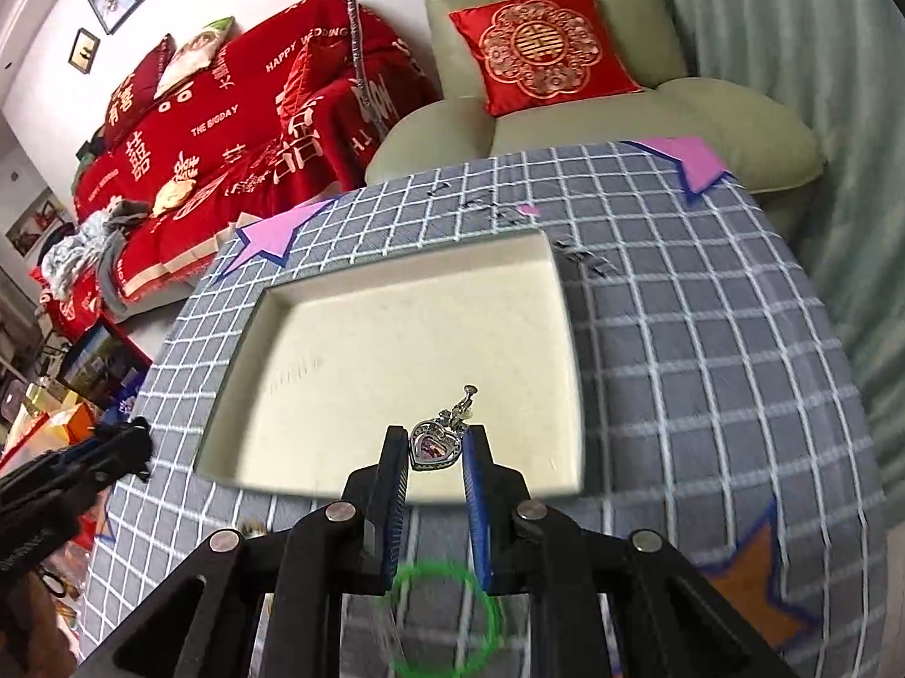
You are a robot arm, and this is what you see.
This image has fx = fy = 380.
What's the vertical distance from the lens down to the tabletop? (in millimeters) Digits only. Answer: 231
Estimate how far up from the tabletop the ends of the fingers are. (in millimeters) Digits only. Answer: 112
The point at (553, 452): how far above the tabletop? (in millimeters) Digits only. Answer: 0
